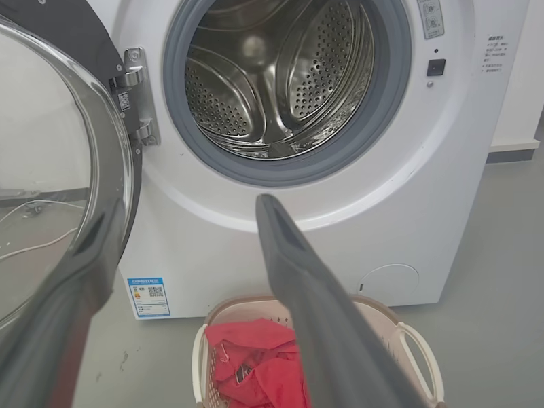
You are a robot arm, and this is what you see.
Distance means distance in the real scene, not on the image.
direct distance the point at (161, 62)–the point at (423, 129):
15.6 inches
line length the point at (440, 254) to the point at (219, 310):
15.9 inches
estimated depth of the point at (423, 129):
21.0 inches
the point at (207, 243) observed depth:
22.5 inches
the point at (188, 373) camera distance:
23.7 inches
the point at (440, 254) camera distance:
25.8 inches
